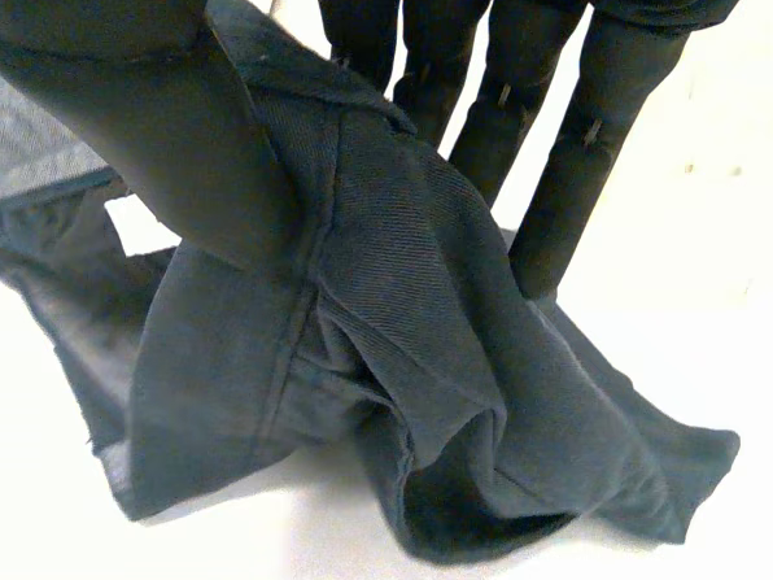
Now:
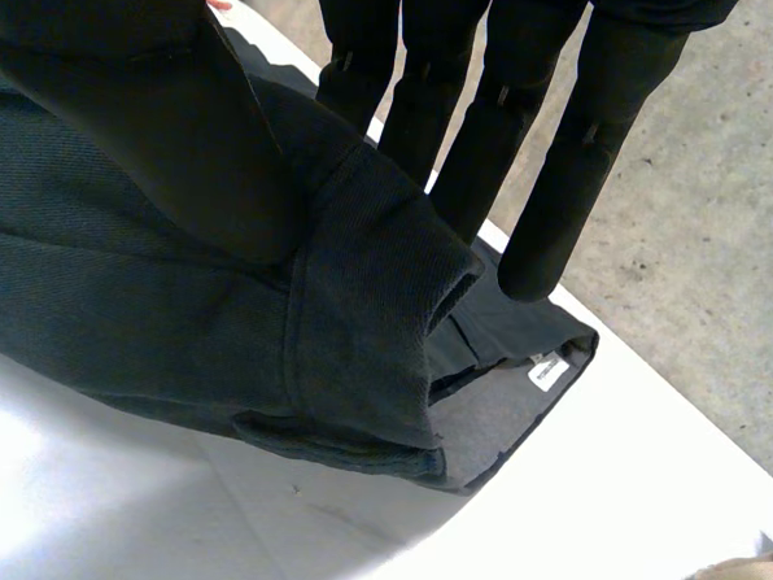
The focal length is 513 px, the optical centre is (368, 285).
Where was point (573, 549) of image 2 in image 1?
out of view
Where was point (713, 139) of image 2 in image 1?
out of view
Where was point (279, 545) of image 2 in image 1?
out of view
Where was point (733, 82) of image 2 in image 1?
out of view
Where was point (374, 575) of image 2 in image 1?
out of view
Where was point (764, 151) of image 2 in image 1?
out of view
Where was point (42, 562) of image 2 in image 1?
out of view
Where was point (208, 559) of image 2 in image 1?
out of view
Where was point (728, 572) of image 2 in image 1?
out of view
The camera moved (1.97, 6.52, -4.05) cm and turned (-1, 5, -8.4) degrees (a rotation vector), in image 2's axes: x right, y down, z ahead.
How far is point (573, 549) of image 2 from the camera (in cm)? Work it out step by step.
Match in image 1: out of view, so can't triangulate
Depth by eye ≈ 24.1 cm
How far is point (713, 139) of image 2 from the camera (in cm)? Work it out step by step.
Match in image 1: out of view, so can't triangulate
Depth by eye ≈ 52.5 cm
